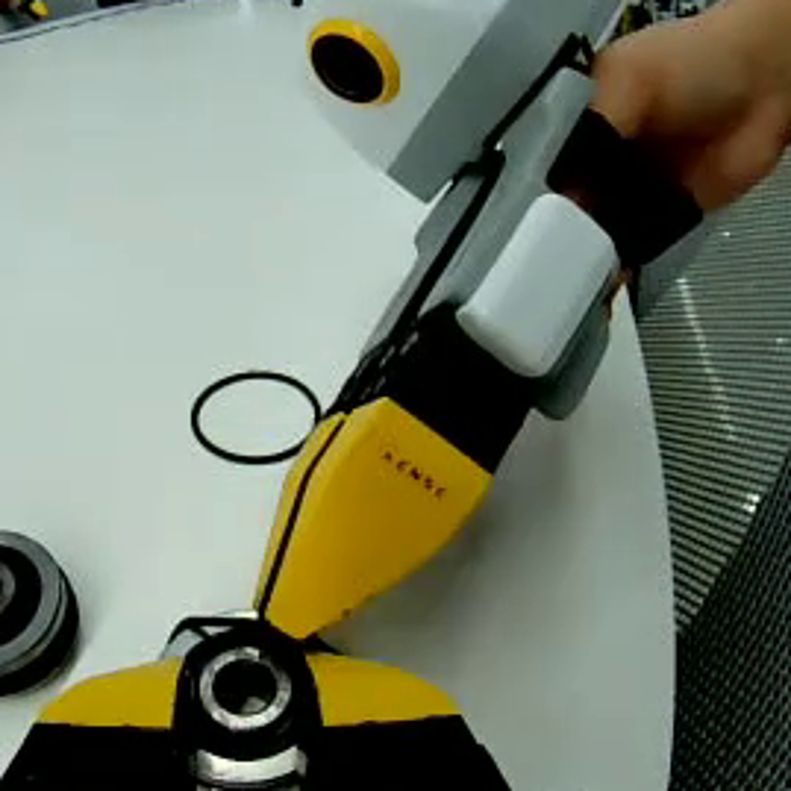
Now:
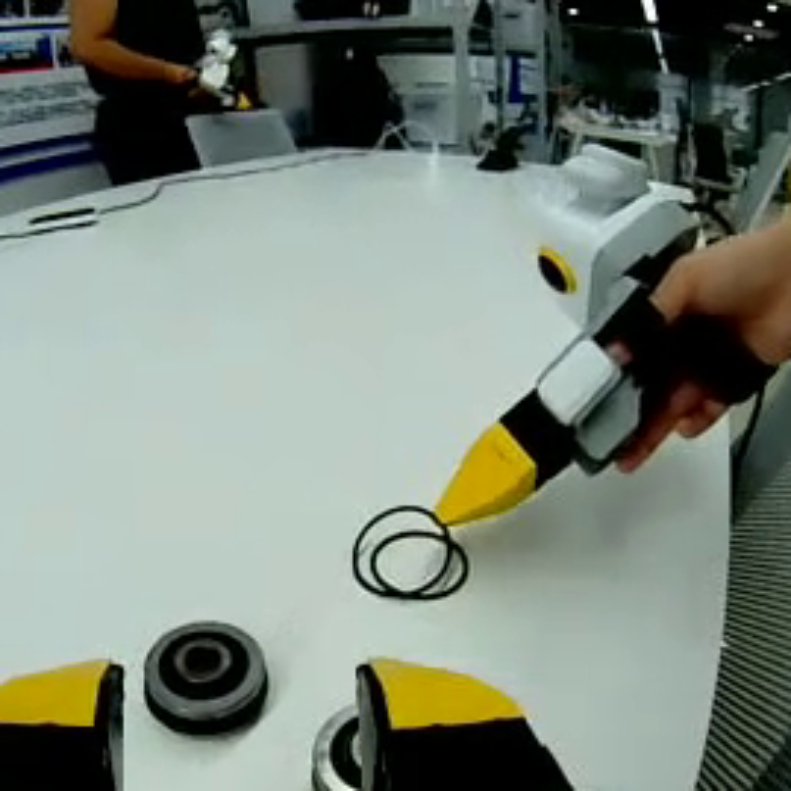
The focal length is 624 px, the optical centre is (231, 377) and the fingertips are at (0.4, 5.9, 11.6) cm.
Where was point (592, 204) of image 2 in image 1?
out of view
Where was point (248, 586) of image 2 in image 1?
[58, 482]
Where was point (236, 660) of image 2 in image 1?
[23, 584]
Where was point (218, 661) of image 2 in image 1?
out of view
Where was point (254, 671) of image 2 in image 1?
[50, 599]
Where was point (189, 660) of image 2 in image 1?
out of view
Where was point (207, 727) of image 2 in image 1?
[2, 684]
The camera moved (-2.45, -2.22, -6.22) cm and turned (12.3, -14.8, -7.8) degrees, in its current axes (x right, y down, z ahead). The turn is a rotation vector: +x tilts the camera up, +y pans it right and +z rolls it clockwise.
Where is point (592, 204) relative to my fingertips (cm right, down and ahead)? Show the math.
Match in image 1: out of view, so can't triangulate
Estimated depth ~ 24.9 cm
Right of the camera ~ 16.9 cm
Down from the camera ~ -8.1 cm
From the fingertips = (right, down, depth) - fingertips = (16.9, -8.1, 24.9) - (0.4, 5.9, 11.6) = (16.5, -14.0, 13.3) cm
Between the fingers? no
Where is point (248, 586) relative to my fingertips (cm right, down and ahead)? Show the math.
Match in image 1: (58, 482)
Lens distortion: too large to triangulate
Estimated depth ~ 25.4 cm
Right of the camera ~ 0.7 cm
Down from the camera ~ 8.9 cm
From the fingertips = (right, down, depth) - fingertips = (0.7, 8.9, 25.4) - (0.4, 5.9, 11.6) = (0.3, 3.0, 13.8) cm
Between the fingers? no
